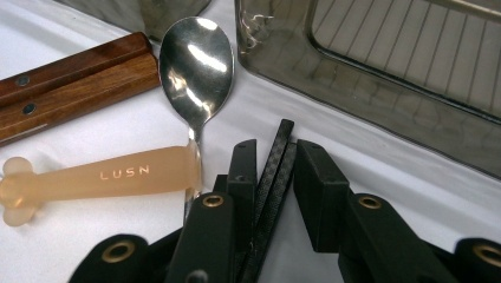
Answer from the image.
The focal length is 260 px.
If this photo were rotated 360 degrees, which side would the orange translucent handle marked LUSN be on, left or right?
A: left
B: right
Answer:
A
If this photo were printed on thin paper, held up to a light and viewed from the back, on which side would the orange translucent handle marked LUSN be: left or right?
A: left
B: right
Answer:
B
